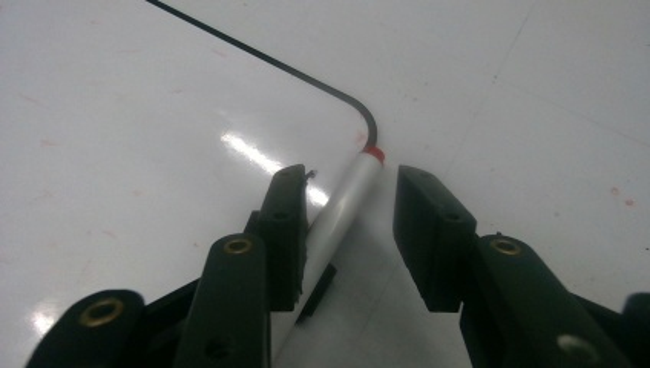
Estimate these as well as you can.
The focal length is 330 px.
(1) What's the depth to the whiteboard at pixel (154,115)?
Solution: 0.132 m
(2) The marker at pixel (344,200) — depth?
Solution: 0.115 m
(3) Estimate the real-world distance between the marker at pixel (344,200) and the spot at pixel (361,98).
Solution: 0.054 m
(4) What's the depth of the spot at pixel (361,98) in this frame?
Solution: 0.146 m
